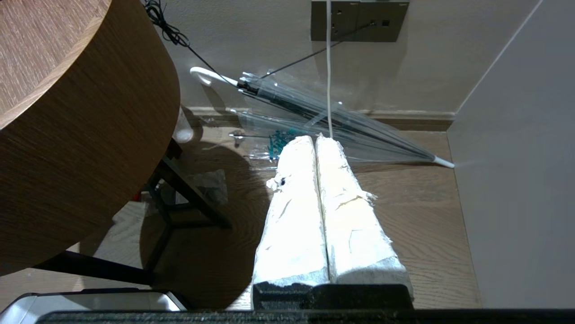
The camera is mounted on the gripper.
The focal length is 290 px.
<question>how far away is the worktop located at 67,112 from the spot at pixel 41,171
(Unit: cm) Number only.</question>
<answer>5.2</answer>
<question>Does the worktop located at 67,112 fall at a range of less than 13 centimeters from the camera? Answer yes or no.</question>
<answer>no</answer>
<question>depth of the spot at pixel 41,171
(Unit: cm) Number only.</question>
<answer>22.7</answer>
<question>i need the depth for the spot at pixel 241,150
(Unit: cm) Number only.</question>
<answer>83.8</answer>
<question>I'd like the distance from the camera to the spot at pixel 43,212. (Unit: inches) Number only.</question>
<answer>9.9</answer>
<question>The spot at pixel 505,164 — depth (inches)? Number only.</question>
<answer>22.5</answer>
